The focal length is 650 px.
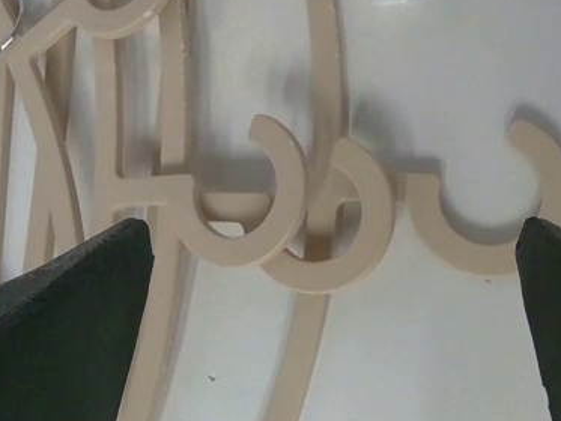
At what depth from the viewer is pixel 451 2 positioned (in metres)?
0.320

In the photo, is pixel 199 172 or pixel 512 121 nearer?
pixel 512 121

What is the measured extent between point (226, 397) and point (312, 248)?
0.304 ft

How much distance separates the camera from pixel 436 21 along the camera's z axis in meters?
0.322

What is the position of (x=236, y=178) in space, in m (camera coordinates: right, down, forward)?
(-0.023, -0.018, 0.354)

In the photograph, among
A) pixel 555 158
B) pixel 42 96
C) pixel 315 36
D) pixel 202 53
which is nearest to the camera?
pixel 555 158

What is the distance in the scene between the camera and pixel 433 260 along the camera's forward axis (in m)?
0.315

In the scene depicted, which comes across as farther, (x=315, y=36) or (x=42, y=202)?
(x=42, y=202)

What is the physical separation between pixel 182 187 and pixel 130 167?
0.051 m

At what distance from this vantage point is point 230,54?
0.364m

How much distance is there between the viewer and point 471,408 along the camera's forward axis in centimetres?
30.4

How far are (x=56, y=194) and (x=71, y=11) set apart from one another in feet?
0.356

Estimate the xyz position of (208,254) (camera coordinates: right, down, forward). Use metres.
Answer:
(-0.035, 0.021, 0.329)

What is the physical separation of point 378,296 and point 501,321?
60 millimetres

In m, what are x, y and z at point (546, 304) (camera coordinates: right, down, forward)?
(0.053, 0.019, 0.127)

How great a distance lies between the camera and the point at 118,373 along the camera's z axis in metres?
0.133

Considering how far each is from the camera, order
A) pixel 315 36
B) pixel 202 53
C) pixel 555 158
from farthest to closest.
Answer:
pixel 202 53
pixel 315 36
pixel 555 158

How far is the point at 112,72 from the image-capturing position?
14.71 inches

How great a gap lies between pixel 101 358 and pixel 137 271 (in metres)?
0.025

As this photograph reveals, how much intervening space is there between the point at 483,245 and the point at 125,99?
0.707 ft

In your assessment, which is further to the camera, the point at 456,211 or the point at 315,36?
the point at 315,36

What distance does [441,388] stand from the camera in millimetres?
310

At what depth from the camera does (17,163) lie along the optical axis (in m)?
0.413
